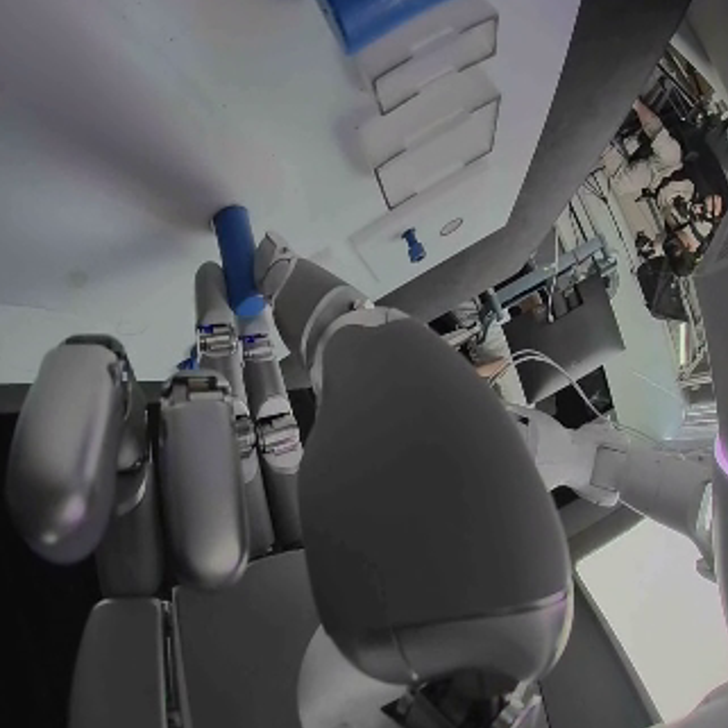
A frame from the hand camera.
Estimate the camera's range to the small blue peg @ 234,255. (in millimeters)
Close to 113 millimeters.
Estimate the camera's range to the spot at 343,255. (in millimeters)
Close to 227 millimeters.
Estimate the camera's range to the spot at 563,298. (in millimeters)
Close to 1328 millimeters.
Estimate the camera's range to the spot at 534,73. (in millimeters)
Close to 132 millimeters.
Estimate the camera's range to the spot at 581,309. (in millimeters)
Close to 1283 millimeters.
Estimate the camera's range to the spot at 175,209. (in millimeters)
Close to 111 millimeters.
